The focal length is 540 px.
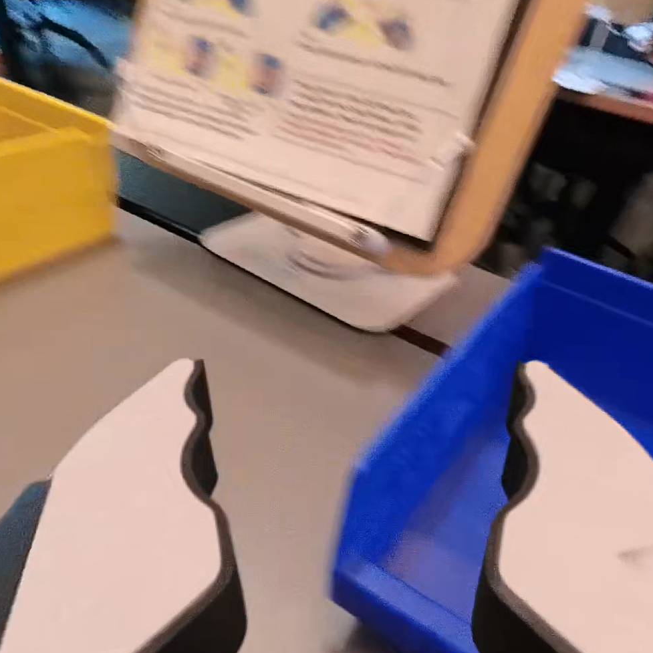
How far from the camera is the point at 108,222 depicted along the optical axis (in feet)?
1.803

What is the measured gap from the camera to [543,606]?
63 millimetres

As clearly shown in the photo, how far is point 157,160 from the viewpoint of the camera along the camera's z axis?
464 mm

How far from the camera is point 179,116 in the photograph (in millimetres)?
459

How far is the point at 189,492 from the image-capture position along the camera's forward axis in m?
0.085

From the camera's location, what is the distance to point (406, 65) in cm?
38.7

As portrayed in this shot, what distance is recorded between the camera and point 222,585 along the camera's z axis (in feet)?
0.225

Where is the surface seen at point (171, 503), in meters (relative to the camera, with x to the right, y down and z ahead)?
(-0.024, 0.028, 0.083)

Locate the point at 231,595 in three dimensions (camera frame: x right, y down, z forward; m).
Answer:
(-0.013, 0.037, 0.070)

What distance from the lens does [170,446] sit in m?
0.096

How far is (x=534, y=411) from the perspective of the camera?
0.336 feet

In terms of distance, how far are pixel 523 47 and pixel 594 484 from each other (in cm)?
34.6

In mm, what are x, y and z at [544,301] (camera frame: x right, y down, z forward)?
(171, -16, 416)
